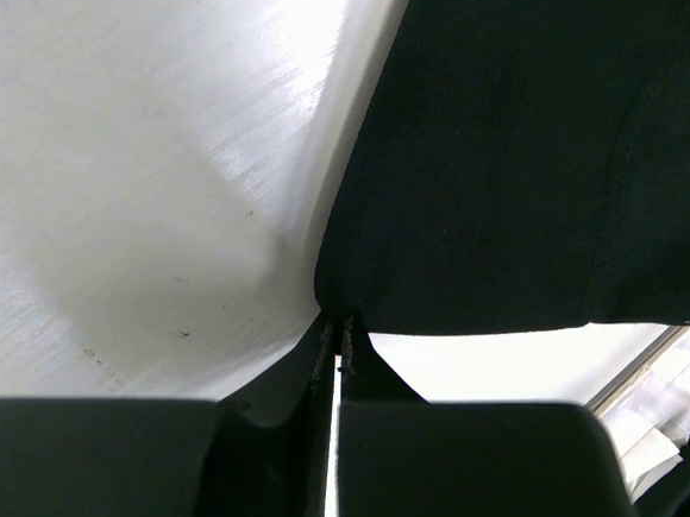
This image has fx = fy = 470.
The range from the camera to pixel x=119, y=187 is 9.8 cm.
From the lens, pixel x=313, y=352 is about 10.4 cm away.
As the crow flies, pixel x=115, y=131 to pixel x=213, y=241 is 3.4 cm.
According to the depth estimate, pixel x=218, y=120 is 10.1 cm from the camera.
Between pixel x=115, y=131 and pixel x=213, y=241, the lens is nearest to pixel x=115, y=131.
